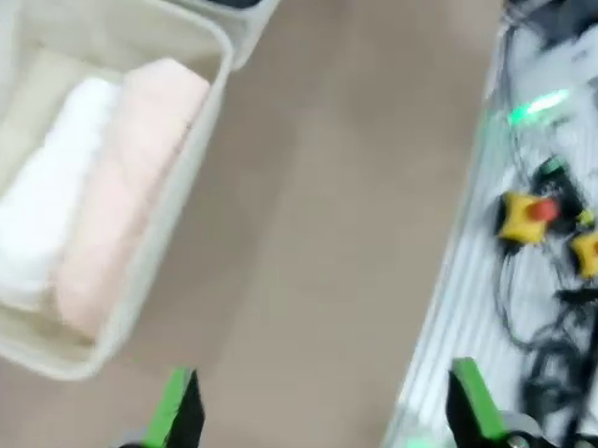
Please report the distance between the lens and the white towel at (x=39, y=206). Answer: 12.5 in
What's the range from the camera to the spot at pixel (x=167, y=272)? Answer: 16.3 in
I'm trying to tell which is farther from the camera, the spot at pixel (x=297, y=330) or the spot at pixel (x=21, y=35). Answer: The spot at pixel (x=297, y=330)
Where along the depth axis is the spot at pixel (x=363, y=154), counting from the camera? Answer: 19.6 in
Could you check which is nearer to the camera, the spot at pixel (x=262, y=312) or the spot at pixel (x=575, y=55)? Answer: The spot at pixel (x=262, y=312)
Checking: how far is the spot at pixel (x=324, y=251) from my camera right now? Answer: 18.4 in
